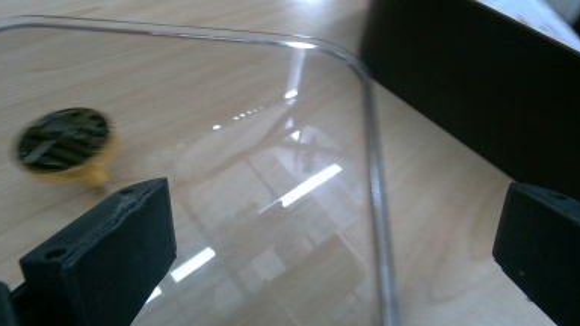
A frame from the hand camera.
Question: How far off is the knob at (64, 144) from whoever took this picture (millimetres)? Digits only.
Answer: 117

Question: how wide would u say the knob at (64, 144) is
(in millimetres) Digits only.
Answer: 33

